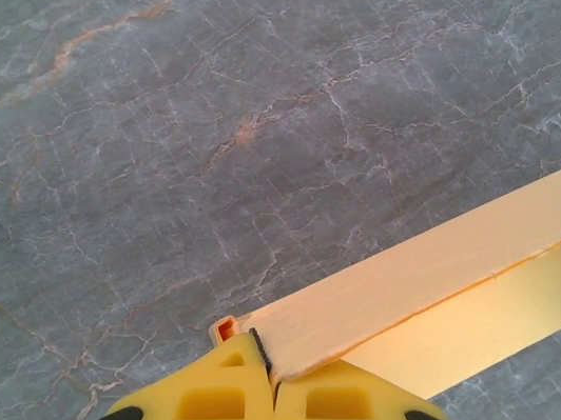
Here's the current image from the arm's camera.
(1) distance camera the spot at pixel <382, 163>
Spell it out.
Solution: two hundred fifty millimetres
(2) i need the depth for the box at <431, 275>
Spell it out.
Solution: ninety-seven millimetres
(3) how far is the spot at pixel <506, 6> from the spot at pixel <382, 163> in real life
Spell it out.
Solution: one hundred seventy-six millimetres
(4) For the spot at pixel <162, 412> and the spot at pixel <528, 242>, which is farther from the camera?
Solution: the spot at pixel <528, 242>
